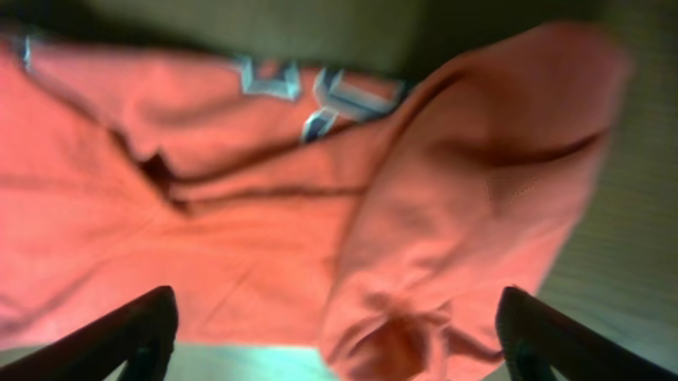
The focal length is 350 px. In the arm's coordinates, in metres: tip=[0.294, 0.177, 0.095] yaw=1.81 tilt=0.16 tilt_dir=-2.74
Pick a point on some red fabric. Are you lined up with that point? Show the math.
Red fabric: pixel (342, 243)
Spot straight below the gripper: (341, 212)
Gap right in the image ≈ 0.001 m
Gap up in the image ≈ -0.018 m
Image right, in the arm's axes = (cos(yaw), sin(yaw)) = (cos(1.81), sin(1.81)) = (-0.237, 0.972)
Image up, in the arm's axes = (-sin(yaw), cos(yaw)) = (-0.972, -0.237)
Move = gap right * image right + gap up * image up = 0.001 * (-0.237, 0.972) + (-0.018) * (-0.972, -0.237) = (0.017, 0.005) m
Target = tip + move = (0.294, 0.177) + (0.017, 0.005) = (0.311, 0.182) m
Distance to move = sqrt(0.017^2 + 0.005^2) = 0.018 m
Lined up (within 0.02 m)? 0.018 < 0.02, so yes
